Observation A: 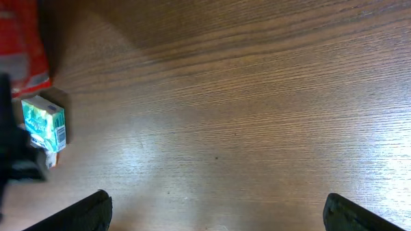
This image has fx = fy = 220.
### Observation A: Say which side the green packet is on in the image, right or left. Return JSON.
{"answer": "left"}

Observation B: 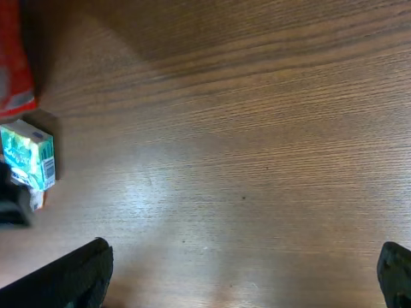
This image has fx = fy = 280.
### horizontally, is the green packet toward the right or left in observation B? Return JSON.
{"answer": "left"}

